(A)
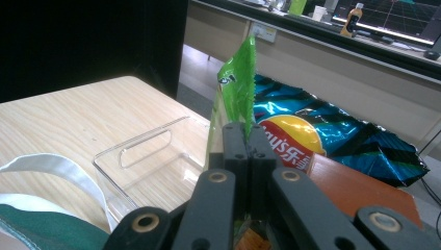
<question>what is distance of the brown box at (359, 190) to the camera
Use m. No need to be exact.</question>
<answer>Approximately 0.11 metres.</answer>
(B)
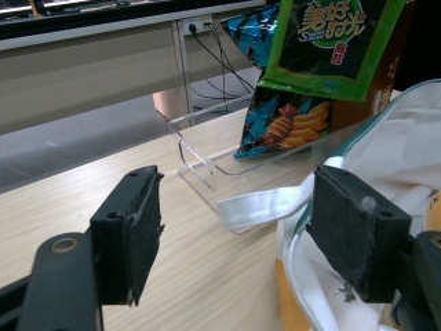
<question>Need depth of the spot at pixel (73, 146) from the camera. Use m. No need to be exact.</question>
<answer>Approximately 1.82 metres.</answer>
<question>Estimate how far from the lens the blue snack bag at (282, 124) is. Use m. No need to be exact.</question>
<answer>Approximately 0.39 metres.</answer>
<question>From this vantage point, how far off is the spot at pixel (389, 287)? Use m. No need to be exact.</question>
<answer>Approximately 0.07 metres.</answer>
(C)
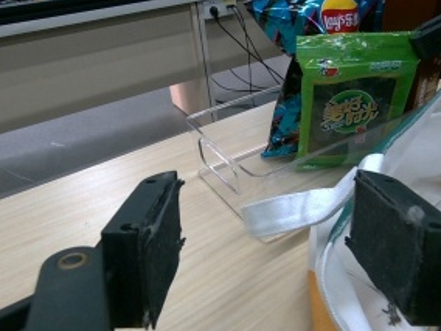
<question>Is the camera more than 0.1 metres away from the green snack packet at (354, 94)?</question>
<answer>Yes.</answer>
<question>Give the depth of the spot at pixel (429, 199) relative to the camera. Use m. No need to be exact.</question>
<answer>Approximately 0.31 metres.</answer>
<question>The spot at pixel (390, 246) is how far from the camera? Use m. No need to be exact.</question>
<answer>Approximately 0.08 metres.</answer>
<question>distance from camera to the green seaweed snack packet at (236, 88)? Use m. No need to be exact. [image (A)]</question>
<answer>Approximately 0.13 metres.</answer>
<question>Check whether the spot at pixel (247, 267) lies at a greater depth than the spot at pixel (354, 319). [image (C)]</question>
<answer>Yes.</answer>
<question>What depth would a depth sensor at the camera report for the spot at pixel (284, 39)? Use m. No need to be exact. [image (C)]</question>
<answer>Approximately 0.35 metres.</answer>
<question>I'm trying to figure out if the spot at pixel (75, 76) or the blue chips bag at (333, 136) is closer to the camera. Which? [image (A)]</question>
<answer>The blue chips bag at (333, 136).</answer>
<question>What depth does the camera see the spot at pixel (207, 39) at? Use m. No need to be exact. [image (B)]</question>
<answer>Approximately 1.59 metres.</answer>
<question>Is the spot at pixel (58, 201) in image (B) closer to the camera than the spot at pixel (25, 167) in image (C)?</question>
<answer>Yes.</answer>
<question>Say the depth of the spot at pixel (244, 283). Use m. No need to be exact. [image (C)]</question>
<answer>Approximately 0.29 metres.</answer>
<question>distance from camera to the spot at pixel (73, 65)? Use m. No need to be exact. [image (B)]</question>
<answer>Approximately 1.35 metres.</answer>
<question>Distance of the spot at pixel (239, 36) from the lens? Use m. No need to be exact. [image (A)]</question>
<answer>Approximately 1.53 metres.</answer>
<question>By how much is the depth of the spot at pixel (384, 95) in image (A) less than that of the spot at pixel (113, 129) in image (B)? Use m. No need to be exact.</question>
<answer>0.82 metres.</answer>
